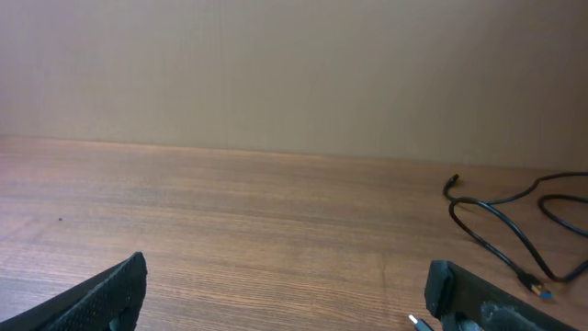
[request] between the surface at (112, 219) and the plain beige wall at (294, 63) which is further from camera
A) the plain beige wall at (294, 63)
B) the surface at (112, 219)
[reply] A
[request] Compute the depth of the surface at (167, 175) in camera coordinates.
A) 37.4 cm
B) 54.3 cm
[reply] B
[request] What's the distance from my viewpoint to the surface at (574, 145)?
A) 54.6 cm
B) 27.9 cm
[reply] A
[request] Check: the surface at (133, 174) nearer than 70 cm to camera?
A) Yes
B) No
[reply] A
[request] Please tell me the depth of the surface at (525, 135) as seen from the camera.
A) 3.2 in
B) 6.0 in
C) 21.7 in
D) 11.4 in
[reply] C
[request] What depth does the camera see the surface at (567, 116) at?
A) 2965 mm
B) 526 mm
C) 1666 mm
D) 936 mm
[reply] B
